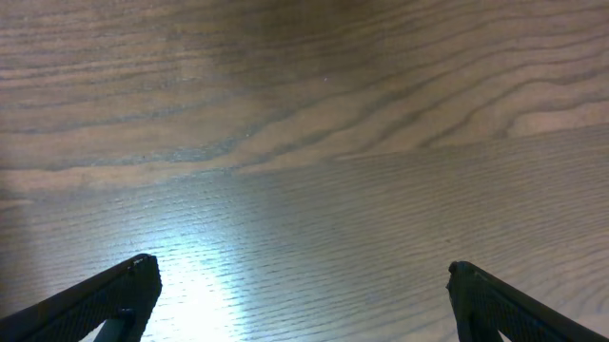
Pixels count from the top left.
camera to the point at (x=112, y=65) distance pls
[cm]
20.7 cm
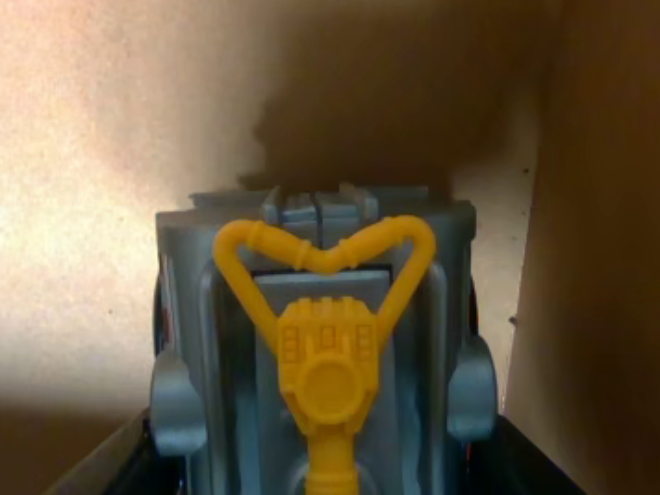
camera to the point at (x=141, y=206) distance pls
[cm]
14.0 cm
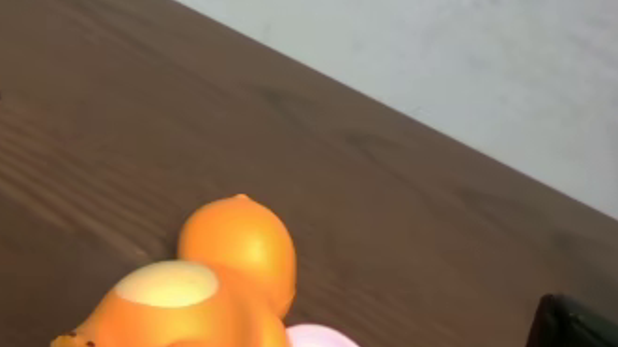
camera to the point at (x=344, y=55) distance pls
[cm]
61.5 cm
